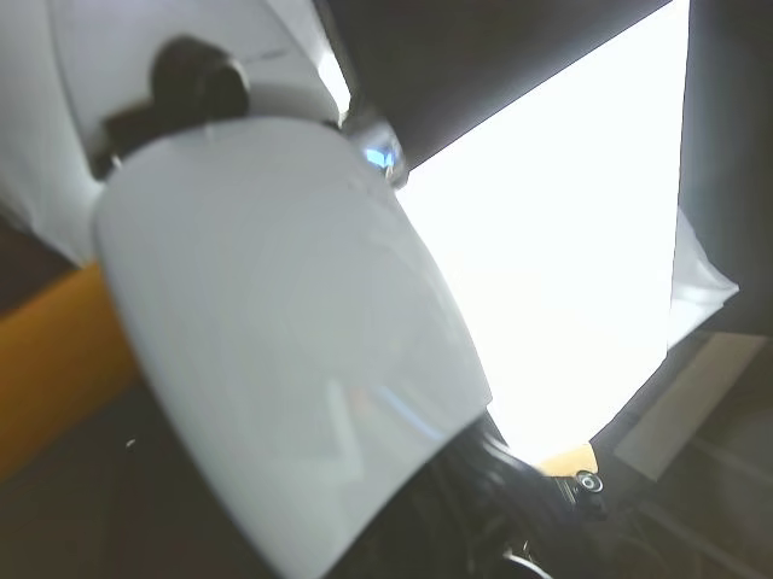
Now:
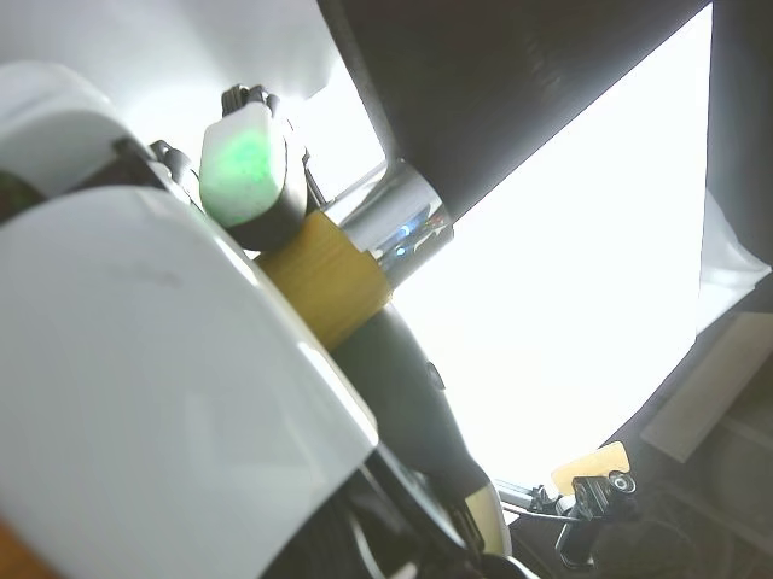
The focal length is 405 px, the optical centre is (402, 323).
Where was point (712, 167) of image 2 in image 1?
[683, 186]
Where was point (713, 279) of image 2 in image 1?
[683, 296]
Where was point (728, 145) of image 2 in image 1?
[699, 166]
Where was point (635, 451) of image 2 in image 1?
[609, 468]
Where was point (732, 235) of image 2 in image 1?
[702, 254]
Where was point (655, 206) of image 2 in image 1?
[630, 219]
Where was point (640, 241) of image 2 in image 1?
[615, 253]
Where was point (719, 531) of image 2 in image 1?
[687, 549]
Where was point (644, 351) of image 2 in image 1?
[617, 363]
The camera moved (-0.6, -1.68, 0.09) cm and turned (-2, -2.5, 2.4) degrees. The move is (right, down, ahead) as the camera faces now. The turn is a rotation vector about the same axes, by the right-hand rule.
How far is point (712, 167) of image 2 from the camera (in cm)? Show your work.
In image 1: (683, 186)
Lens distortion: too large to triangulate
Depth ≈ 50.4 cm
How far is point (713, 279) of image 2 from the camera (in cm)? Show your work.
In image 1: (683, 296)
Lens distortion: too large to triangulate
Depth ≈ 59.2 cm
